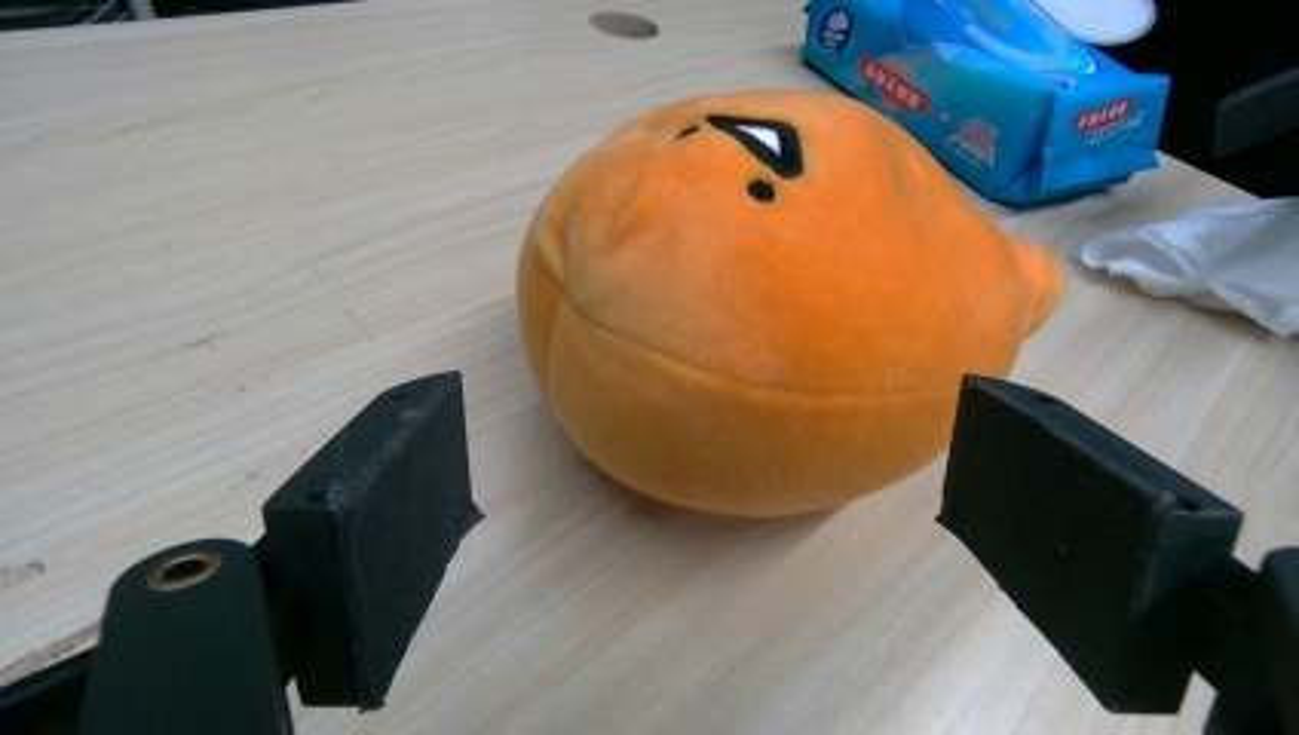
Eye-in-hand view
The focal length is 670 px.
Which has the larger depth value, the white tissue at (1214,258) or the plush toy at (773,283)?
white tissue
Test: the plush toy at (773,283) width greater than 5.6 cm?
yes
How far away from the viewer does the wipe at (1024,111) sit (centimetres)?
34.1
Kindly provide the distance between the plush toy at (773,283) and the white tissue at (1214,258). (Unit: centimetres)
30.8
